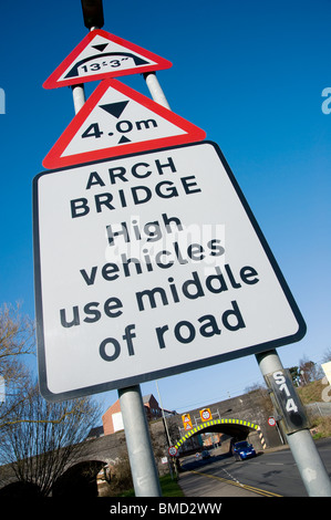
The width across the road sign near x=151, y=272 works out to 0.88 meters.
